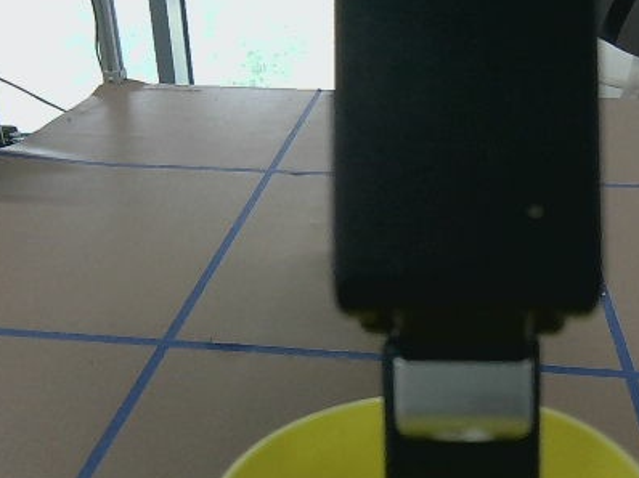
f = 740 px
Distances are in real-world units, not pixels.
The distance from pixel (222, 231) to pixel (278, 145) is two hundred eighty-five millimetres.
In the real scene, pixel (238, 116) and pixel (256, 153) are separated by one hundred seventy-seven millimetres, point to point.
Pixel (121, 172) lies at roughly one thousand thirty-one millimetres from the camera.
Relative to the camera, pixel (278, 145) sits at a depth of one thousand one hundred fourteen millimetres.
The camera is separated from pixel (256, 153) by one thousand eighty-nine millimetres.
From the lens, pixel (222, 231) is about eight hundred sixty-six millimetres away.
